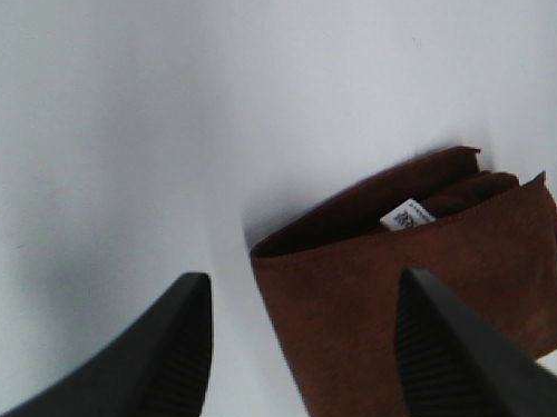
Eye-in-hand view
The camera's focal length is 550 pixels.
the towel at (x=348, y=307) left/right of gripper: right
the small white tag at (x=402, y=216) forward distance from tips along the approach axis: 17.4 cm
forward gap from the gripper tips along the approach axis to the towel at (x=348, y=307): 11.0 cm
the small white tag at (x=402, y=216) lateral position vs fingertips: 5.8 cm to the right
